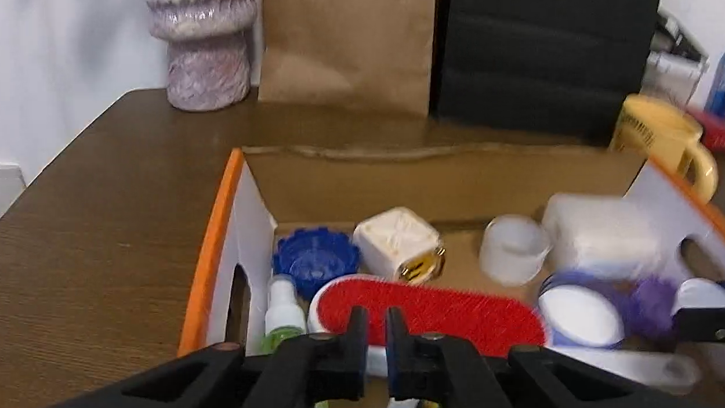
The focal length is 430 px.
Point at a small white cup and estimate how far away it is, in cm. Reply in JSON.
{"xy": [515, 249], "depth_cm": 27.4}
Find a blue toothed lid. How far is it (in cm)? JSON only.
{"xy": [315, 258], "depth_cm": 25.8}
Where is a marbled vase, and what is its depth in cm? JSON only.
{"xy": [202, 8], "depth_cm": 39.5}
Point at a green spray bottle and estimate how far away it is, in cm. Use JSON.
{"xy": [283, 316], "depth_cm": 21.6}
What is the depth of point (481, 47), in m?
0.433
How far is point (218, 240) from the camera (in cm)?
19.7
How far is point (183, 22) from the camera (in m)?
0.396
